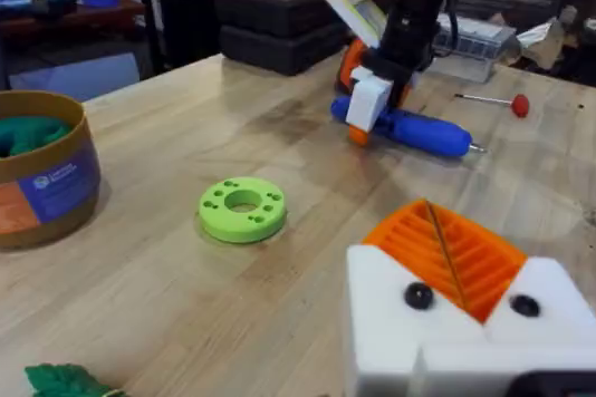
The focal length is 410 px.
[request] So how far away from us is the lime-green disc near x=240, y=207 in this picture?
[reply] around 43.5 centimeters
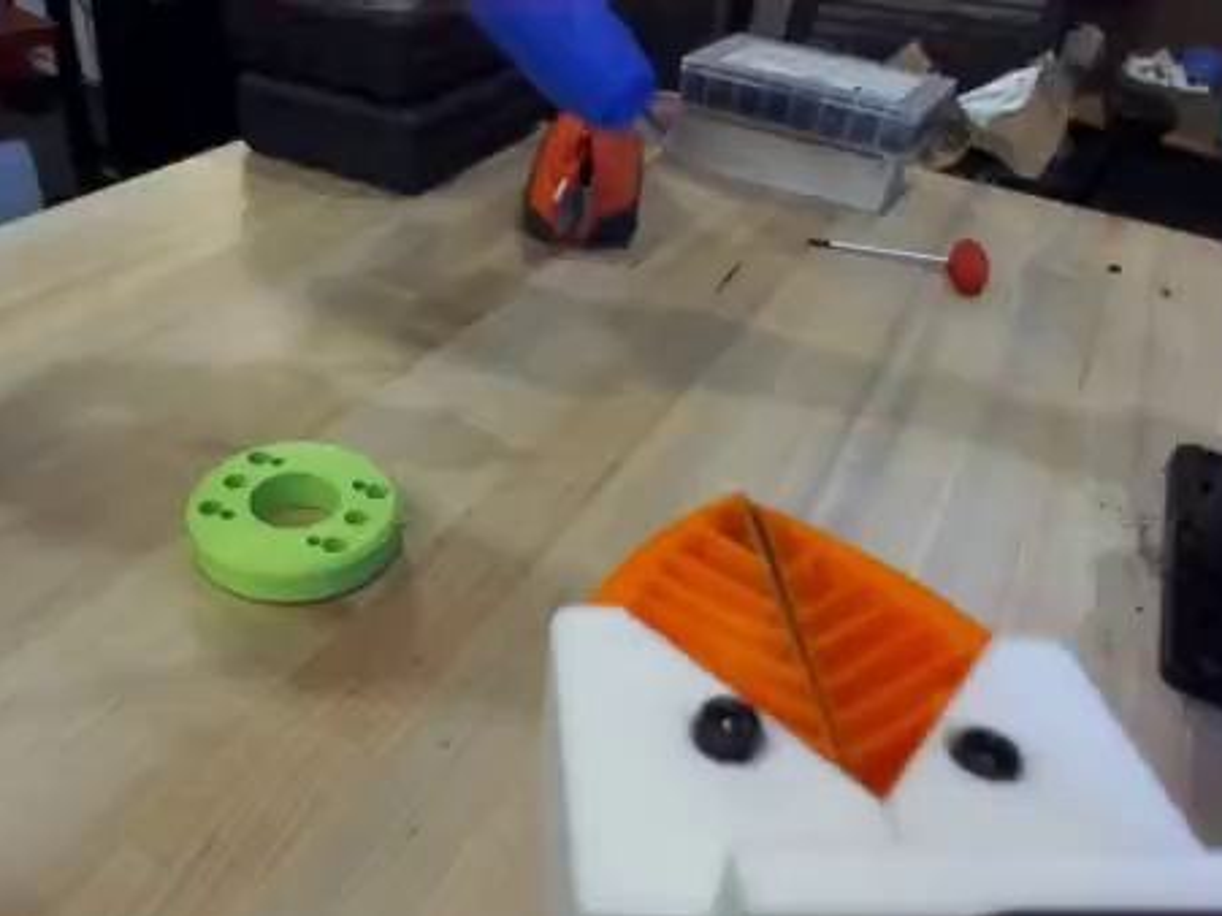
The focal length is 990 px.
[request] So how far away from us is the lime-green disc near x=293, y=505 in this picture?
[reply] around 43.9 centimeters
